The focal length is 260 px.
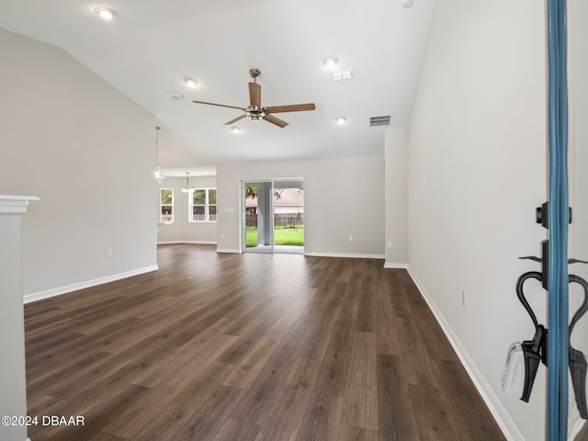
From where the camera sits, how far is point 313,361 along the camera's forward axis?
6.24 feet

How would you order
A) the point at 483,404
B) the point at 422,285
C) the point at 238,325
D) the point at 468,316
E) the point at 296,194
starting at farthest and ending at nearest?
the point at 296,194 > the point at 422,285 > the point at 238,325 > the point at 468,316 > the point at 483,404

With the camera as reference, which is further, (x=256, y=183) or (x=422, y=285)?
(x=256, y=183)

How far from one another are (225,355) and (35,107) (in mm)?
4008

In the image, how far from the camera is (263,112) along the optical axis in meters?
3.69

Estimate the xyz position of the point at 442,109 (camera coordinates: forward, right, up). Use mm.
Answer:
(2525, 1419, 1058)

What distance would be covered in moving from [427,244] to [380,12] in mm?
2684

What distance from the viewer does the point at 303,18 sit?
3.04 m

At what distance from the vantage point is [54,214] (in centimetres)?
362

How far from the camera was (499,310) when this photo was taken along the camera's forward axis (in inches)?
53.1

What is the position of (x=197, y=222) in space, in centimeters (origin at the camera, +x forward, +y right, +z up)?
(999, -367, -9)

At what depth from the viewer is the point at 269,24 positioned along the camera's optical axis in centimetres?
314

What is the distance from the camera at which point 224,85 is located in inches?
168

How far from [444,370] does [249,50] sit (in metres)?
4.06

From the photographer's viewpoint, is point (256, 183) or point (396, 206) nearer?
point (396, 206)

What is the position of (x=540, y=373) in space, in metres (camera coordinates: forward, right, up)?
(1.04, 0.97, -0.60)

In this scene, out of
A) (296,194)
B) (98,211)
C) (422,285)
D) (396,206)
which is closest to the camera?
(422,285)

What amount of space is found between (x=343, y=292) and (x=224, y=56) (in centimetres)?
367

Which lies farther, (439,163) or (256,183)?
(256,183)

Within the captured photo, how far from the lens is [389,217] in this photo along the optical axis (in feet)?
17.6

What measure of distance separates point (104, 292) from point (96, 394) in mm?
2679

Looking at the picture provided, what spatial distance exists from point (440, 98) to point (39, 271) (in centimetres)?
519

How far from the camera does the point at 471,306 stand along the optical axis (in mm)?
1729
